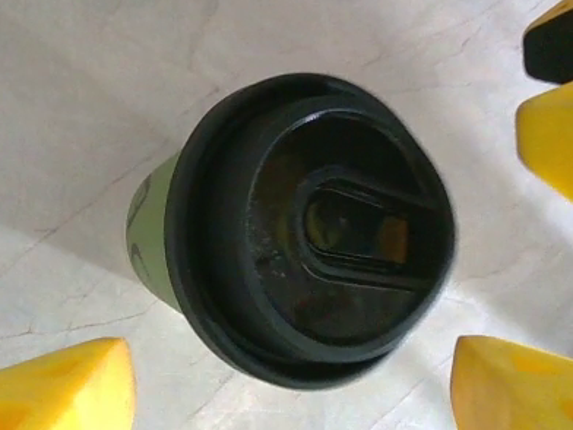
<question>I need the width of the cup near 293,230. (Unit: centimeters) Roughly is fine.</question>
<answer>8</answer>
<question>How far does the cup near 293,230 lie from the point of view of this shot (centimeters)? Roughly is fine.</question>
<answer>14</answer>
